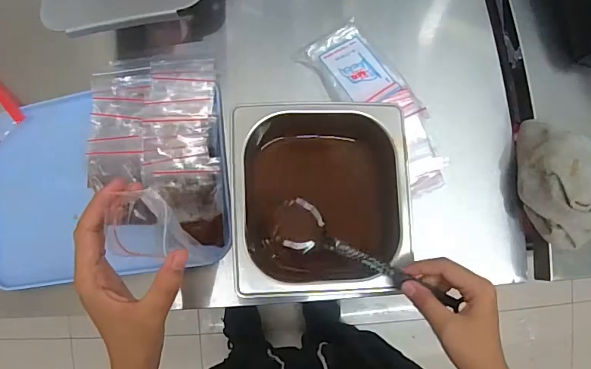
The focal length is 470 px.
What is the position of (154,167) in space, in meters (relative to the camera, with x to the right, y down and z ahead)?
(-0.146, -0.020, 0.470)

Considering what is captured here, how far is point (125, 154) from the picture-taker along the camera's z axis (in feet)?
1.55

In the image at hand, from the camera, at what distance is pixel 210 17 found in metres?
0.68

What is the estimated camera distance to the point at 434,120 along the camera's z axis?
1.03 metres

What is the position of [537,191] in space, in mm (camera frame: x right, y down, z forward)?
(284, -1, 496)

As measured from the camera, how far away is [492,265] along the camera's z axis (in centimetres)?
108.3

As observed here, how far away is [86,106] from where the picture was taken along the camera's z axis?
492mm

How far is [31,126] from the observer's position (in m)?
0.49

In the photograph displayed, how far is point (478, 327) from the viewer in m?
0.34

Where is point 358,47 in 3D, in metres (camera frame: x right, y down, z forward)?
(0.072, -0.163, 0.530)

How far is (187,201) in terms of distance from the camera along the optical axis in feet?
1.56

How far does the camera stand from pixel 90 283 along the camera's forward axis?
0.28 metres
